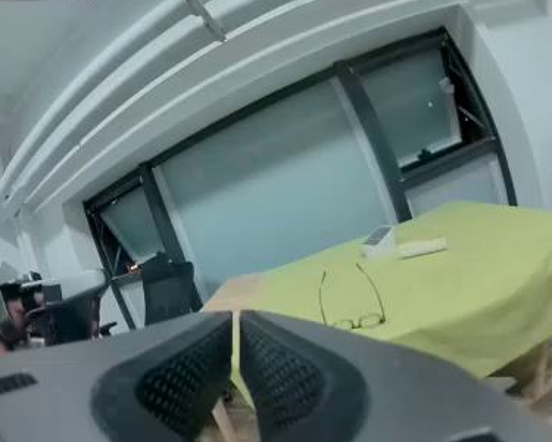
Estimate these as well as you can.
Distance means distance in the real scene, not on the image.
Length of the straight line joining the point at <404, 149> and the point at <178, 146>?
Answer:
around 1.71m
What's the distance from my viewpoint to the point at <404, 149>?
Answer:
around 1.54m
Quick one: the point at <144, 47> nearer the lens than the point at <131, 164>? Return a boolean.
Answer:
true
Which of the two, the point at <178, 146> or the point at <404, 245>, is further from the camera?
Answer:
the point at <178, 146>
Determine the distance from the point at <404, 245> to the point at <144, 47>.
Answer:
around 1.47m
If I'm looking through this camera, how far away is the point at <43, 90>?
Answer:
around 1.20m
Checking: how far is the point at <114, 149> from my camera right now?
Answer:
around 1.31m
